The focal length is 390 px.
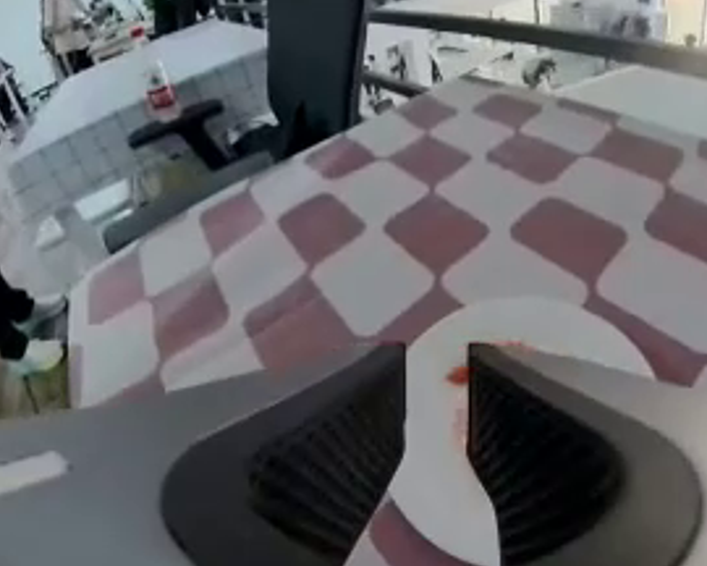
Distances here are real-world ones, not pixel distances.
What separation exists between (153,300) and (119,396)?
0.316ft

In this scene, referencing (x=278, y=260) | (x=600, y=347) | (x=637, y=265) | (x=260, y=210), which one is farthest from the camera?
(x=260, y=210)

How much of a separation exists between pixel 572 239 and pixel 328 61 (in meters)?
0.487

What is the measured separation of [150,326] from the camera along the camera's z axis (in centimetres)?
34.8

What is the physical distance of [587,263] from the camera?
258 millimetres

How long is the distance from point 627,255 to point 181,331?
0.350 metres

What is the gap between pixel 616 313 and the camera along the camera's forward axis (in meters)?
0.227

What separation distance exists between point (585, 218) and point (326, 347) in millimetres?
221

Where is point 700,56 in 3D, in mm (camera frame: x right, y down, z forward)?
(381, -223, 278)

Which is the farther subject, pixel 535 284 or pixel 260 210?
pixel 260 210

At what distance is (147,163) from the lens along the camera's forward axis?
0.955 meters

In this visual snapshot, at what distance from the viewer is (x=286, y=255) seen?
36.2cm

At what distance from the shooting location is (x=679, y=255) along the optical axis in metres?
0.229

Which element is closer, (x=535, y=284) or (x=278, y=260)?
(x=535, y=284)

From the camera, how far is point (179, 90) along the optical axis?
2.932 feet

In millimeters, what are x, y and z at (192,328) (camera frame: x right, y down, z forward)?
(-130, 41, 335)

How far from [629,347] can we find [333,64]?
0.559 metres

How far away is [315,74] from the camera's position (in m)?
0.629

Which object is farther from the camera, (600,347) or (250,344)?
(250,344)

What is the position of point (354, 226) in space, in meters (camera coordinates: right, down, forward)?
(0.001, -0.050, 0.363)

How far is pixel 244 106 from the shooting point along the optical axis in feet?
3.258

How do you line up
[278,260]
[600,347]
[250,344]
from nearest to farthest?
[600,347] < [250,344] < [278,260]

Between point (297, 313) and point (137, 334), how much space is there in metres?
0.147
